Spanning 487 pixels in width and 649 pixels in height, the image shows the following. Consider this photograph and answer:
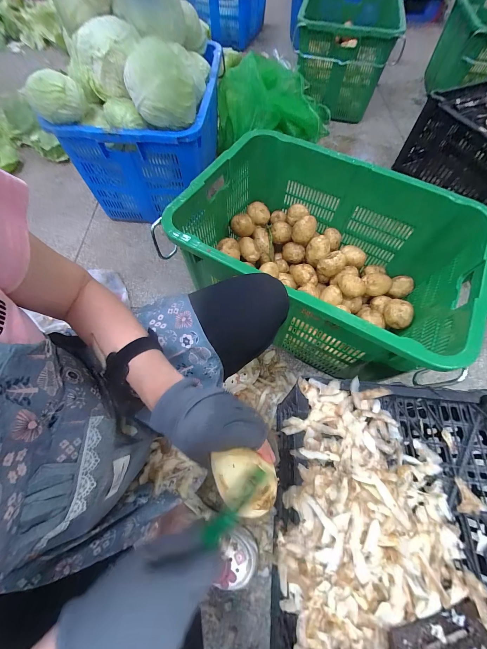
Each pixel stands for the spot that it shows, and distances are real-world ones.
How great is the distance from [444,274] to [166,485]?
0.83 m

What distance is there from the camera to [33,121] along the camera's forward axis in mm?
1135

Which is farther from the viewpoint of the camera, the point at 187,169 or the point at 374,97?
the point at 374,97

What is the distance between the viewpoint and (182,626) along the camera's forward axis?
7.52 inches

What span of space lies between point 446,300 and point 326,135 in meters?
1.39

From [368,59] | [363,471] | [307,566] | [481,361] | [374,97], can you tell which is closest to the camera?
[307,566]

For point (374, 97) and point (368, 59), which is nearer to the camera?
point (368, 59)

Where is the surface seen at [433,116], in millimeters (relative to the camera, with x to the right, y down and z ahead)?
(807, -886, 1087)

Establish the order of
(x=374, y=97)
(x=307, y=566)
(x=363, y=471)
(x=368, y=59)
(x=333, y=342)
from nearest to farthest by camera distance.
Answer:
1. (x=307, y=566)
2. (x=363, y=471)
3. (x=333, y=342)
4. (x=368, y=59)
5. (x=374, y=97)

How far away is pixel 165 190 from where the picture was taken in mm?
926

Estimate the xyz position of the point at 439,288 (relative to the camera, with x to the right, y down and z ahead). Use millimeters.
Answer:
(514, -96, 672)

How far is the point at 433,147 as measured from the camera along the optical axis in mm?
1167

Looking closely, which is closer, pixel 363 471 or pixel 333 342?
pixel 363 471

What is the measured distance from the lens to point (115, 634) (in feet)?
0.59

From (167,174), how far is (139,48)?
294 millimetres

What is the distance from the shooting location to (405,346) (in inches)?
17.51

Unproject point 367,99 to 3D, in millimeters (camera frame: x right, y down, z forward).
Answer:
(768, -1398, 1586)

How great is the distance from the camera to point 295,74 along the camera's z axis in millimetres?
1497

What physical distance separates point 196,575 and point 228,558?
1.414ft

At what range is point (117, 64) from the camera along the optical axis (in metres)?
0.68

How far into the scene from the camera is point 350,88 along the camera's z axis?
1.50 m

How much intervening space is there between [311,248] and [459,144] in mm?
851

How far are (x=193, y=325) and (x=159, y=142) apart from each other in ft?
2.30
